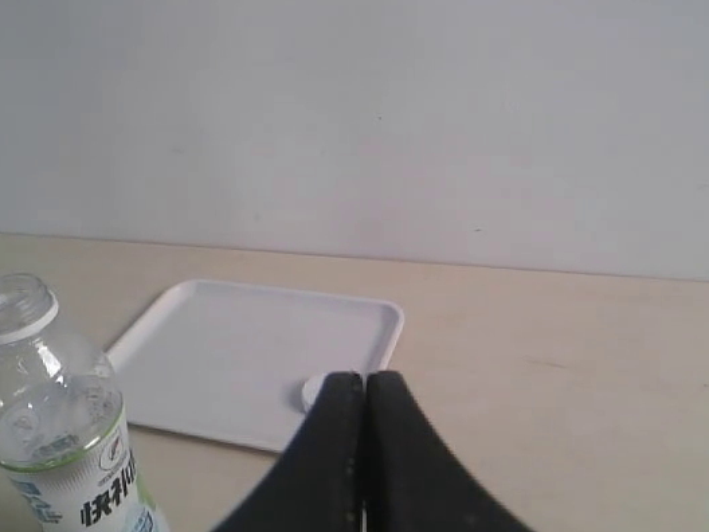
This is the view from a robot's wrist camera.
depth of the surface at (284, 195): 73 centimetres
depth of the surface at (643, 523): 44 centimetres
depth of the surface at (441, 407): 54 centimetres
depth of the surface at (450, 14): 56 centimetres
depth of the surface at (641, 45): 53 centimetres
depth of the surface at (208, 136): 71 centimetres
